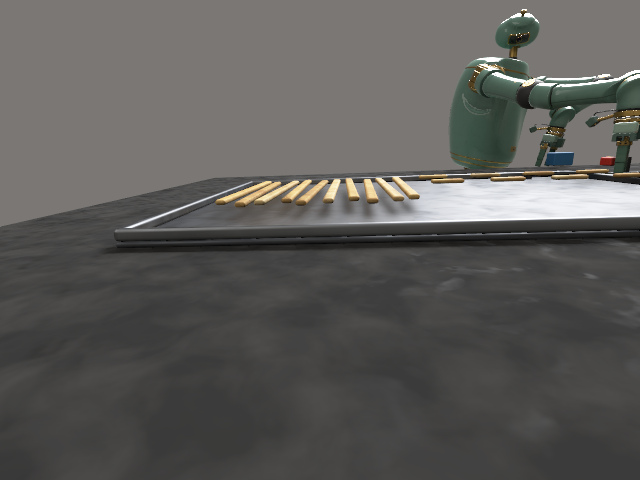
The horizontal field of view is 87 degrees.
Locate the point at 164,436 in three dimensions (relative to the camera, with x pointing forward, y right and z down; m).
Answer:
(0.131, -0.061, 0.077)

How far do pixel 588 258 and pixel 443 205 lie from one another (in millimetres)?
270

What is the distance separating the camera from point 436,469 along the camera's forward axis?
11.4cm

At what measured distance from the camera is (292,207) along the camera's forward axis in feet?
1.986

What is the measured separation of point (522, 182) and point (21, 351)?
96.8cm

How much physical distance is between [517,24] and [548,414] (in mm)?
1744

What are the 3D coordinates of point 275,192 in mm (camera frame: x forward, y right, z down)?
(624, -82, -88)

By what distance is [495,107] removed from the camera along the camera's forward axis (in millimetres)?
1462

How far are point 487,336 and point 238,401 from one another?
0.455ft

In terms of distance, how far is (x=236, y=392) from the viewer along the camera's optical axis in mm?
154

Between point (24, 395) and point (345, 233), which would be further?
point (345, 233)

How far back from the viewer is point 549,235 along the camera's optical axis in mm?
372

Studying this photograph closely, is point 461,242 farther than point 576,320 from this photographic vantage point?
Yes

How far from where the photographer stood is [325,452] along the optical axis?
0.399ft

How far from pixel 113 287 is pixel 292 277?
15.1cm

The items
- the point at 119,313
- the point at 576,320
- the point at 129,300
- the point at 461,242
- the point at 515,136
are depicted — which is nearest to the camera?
the point at 576,320

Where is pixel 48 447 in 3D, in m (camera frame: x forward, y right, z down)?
(0.128, -0.103, 0.079)

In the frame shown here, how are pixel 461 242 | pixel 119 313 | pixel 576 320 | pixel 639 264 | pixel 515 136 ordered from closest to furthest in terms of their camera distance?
pixel 576 320 < pixel 119 313 < pixel 639 264 < pixel 461 242 < pixel 515 136

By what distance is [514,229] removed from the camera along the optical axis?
372 millimetres

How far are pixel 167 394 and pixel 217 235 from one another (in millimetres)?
255

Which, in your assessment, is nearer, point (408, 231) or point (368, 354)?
point (368, 354)

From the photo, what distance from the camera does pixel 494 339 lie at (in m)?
0.188

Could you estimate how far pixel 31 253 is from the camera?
15.73 inches
